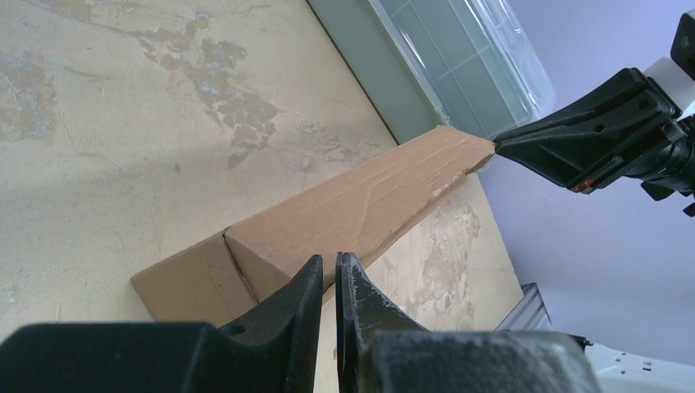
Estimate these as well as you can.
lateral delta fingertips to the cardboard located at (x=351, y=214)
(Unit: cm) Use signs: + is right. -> 0.7
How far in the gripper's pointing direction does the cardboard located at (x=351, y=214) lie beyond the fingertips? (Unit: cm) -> 4.2
